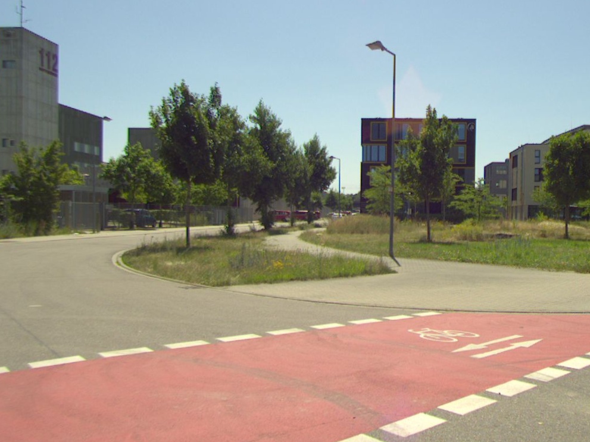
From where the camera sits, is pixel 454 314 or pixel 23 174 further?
pixel 23 174

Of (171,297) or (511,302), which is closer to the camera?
(511,302)

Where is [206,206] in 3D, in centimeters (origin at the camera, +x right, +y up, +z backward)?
(-997, 169, -6931)

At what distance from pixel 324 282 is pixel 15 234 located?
24.9 m

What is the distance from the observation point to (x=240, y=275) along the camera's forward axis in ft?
46.0

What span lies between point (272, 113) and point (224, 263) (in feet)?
99.5

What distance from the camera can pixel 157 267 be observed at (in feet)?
52.4

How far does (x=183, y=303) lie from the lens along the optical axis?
34.5ft

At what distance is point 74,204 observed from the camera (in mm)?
48706

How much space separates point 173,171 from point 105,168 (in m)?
27.6

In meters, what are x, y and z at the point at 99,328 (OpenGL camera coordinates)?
(-2.52, -1.35, -8.05)

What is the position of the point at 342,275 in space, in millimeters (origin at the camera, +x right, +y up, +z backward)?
(1199, -1317, -14738)

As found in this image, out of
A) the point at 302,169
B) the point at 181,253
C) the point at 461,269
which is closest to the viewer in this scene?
the point at 461,269

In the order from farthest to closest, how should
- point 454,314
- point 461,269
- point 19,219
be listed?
point 19,219, point 461,269, point 454,314

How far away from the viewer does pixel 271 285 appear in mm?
13106

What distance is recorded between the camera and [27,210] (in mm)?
37215

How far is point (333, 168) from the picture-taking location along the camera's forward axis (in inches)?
2580

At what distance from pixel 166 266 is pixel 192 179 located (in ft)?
28.3

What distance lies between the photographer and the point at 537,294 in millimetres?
11035

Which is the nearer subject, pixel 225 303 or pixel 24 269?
pixel 225 303

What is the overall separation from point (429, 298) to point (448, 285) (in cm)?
179

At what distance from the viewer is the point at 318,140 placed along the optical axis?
215 feet

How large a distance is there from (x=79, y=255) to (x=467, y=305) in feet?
48.9
